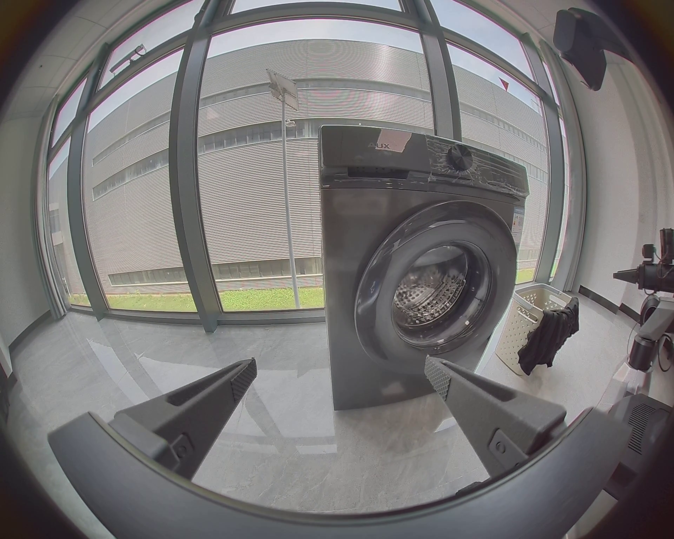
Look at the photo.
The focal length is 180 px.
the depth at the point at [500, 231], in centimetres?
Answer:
Close to 34.6 cm.
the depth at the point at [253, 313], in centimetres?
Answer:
Close to 111.2 cm.
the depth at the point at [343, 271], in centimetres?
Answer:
Close to 37.2 cm.
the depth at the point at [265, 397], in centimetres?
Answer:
Close to 60.4 cm.
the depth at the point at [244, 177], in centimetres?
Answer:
Close to 86.4 cm.
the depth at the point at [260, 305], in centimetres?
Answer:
Close to 112.1 cm.
